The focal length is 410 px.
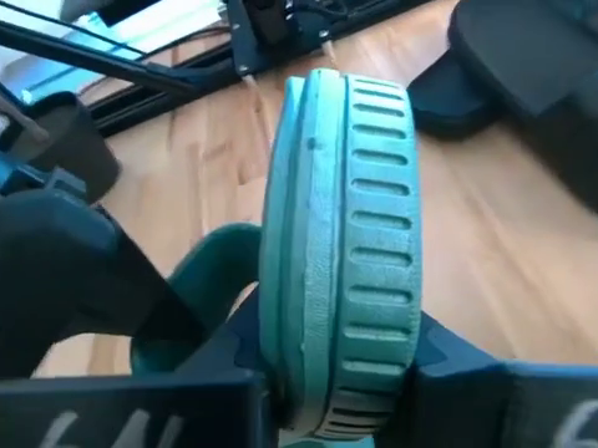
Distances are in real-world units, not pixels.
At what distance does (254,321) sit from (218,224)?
338 mm

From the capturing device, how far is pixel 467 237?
0.321m

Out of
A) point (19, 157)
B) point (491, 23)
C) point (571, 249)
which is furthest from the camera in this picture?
point (19, 157)

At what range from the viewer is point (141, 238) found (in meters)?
0.428

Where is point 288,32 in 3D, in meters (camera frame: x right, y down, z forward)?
(-0.014, -0.241, 0.507)

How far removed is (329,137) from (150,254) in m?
0.379

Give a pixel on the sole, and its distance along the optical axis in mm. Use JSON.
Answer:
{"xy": [343, 311], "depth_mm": 62}

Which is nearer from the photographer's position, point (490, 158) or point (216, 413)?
point (216, 413)

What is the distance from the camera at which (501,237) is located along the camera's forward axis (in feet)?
1.027

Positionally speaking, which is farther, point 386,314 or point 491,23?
point 491,23

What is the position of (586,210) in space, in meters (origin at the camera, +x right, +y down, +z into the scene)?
(0.212, -0.010, 0.305)

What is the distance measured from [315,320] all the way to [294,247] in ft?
0.039

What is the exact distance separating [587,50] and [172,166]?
0.410 m

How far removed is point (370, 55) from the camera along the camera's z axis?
478mm

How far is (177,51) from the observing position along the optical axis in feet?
2.079

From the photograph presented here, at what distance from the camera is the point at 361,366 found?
0.062m

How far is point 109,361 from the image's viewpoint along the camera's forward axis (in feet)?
1.167

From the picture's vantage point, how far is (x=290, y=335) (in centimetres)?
6.3
